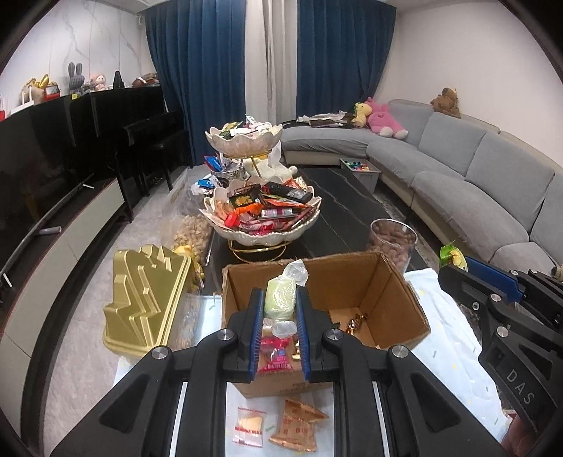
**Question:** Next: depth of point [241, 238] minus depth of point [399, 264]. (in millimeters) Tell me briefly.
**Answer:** 65 mm more distance.

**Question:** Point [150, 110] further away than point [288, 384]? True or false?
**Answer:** True

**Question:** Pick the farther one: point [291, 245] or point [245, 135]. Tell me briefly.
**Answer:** Looks like point [291, 245].

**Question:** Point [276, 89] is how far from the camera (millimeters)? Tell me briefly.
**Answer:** Close to 2033 mm.

